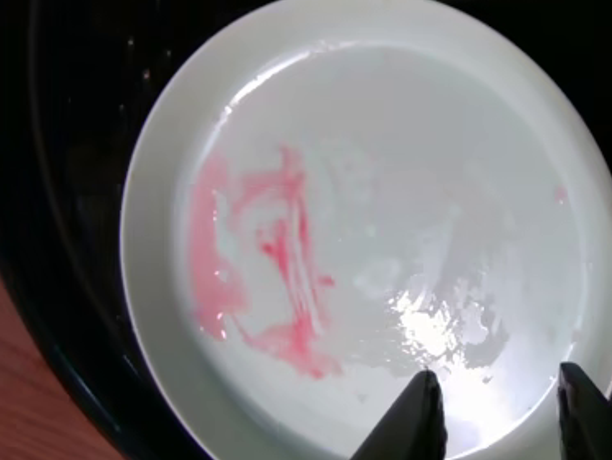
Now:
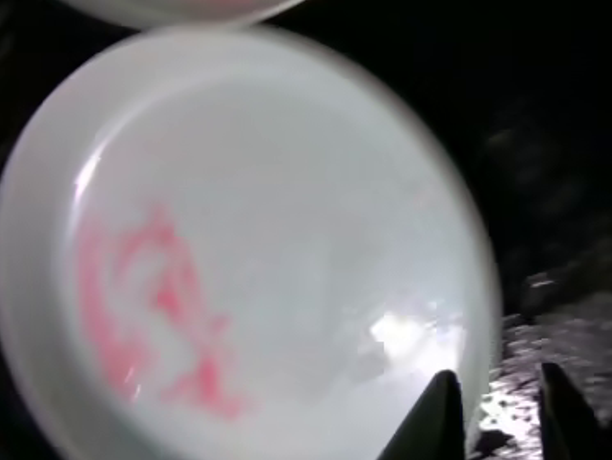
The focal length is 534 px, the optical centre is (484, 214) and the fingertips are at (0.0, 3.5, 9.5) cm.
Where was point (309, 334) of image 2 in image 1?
[413, 312]
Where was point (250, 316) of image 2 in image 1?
[357, 282]
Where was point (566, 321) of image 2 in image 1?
out of view
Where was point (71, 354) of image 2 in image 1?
[174, 280]
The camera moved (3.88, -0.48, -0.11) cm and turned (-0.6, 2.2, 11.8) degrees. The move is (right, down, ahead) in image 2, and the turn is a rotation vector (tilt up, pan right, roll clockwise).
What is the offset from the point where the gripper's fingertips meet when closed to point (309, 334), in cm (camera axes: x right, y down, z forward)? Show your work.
In image 1: (413, 312)
Lens distortion: small
Without the rotation = (413, 312) rotated by (0.6, -2.2, -11.8) degrees = (413, 321)
Shift in x = 413 - 309 = 104 px
Pixels from centre = 413 - 484 = -71 px
Depth = (focal length * move right - pixels from centre * move ahead) / shift = (534 * 3.88 - (-71) * (-0.11)) / 104 = (2071.92 - 7.81) / 104 = 2064.11 / 104 = 19.8 cm
Right of the camera = (x - centre x) * depth / focal length = (309 - 484) * 19.8 / 534 = -6.5 cm
Down from the camera = (y - centre y) * depth / focal length = (334 - 214) * 19.8 / 534 = 4.4 cm
Offset = (right, down, depth) - fingertips = (-6.5, 4.4, 19.8) - (0.0, 3.5, 9.5) = (-6.5, 0.9, 10.3) cm
Between the fingers? no
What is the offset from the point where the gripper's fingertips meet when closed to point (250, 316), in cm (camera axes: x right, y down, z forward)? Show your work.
In image 1: (357, 282)
Lens distortion: small
Without the rotation = (357, 282) rotated by (0.6, -2.2, -11.8) degrees = (352, 304)
Shift in x = 352 - 250 = 102 px
Pixels from centre = 352 - 484 = -132 px
Depth = (focal length * move right - pixels from centre * move ahead) / shift = (534 * 3.88 - (-132) * (-0.11)) / 102 = (2071.92 - 14.52) / 102 = 2057.4 / 102 = 20.2 cm
Right of the camera = (x - centre x) * depth / focal length = (250 - 484) * 20.2 / 534 = -8.9 cm
Down from the camera = (y - centre y) * depth / focal length = (316 - 214) * 20.2 / 534 = 3.9 cm
Offset = (right, down, depth) - fingertips = (-8.9, 3.9, 20.2) - (0.0, 3.5, 9.5) = (-8.9, 0.4, 10.7) cm
Between the fingers? no
